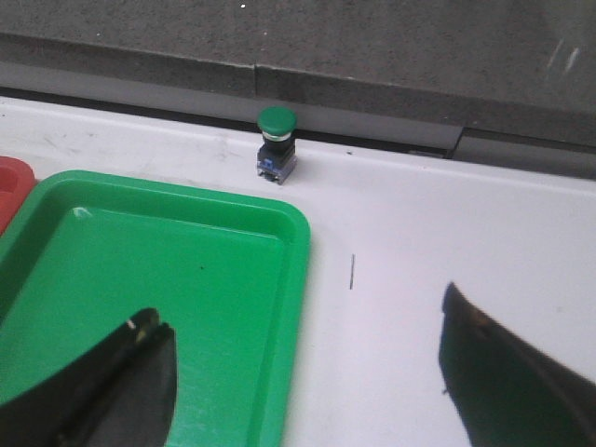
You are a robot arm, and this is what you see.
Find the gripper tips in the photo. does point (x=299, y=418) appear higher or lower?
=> lower
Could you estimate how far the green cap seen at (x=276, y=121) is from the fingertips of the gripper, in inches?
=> 13.7 in
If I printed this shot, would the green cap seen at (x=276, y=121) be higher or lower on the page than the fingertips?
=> higher
